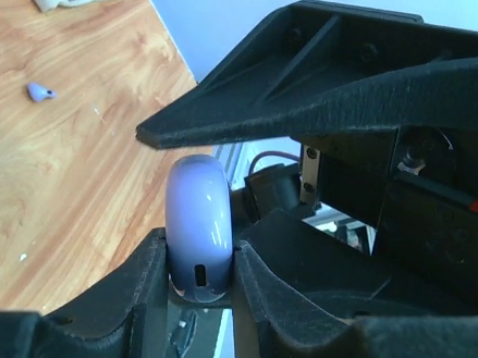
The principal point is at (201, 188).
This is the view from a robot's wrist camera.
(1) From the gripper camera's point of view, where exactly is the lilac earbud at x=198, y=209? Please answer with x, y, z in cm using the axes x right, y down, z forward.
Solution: (-0.1, 0.6, 12.1)
